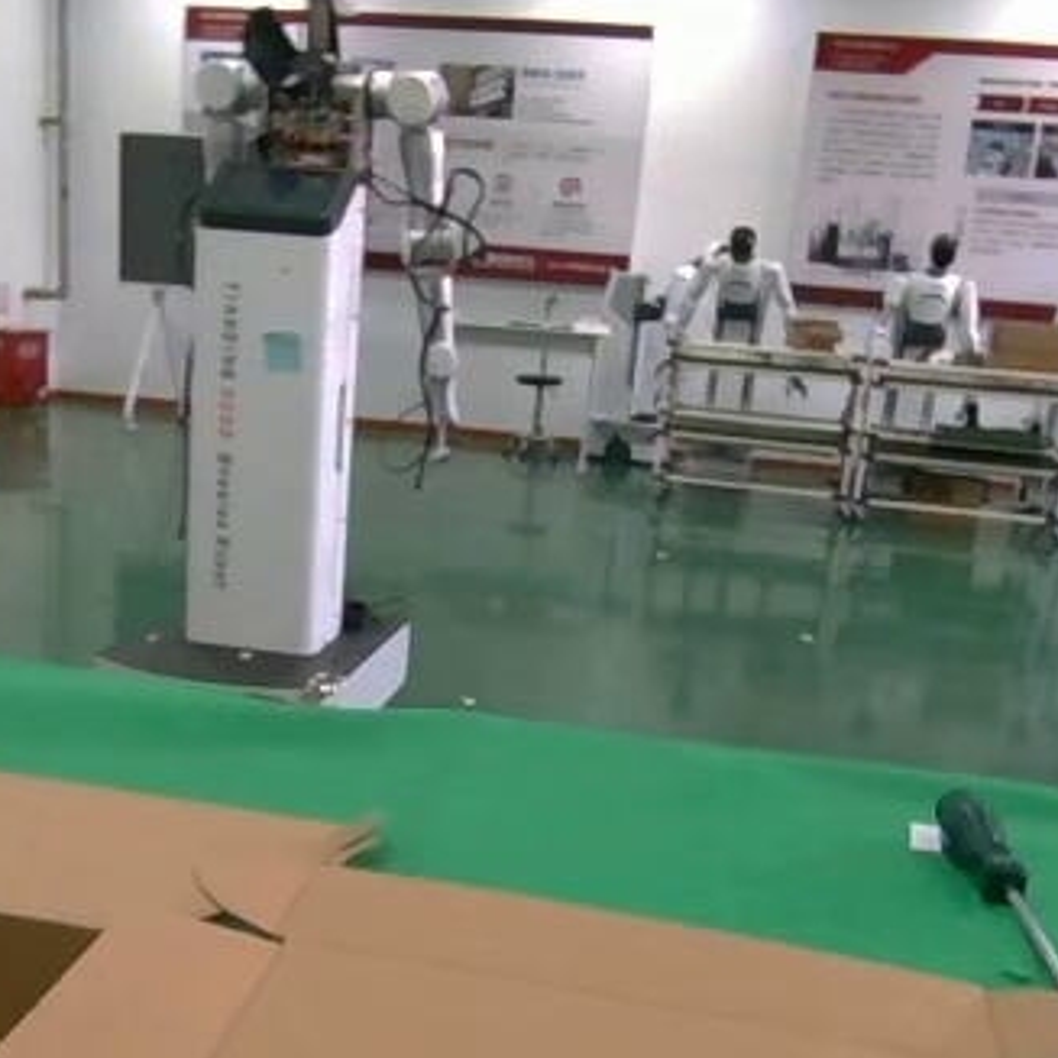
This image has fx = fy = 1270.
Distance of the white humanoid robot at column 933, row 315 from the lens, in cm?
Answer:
Seen from the camera, the white humanoid robot at column 933, row 315 lies at a depth of 613.8 centimetres.
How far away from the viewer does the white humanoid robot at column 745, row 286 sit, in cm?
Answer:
In this image, the depth of the white humanoid robot at column 745, row 286 is roughly 628.2 centimetres.
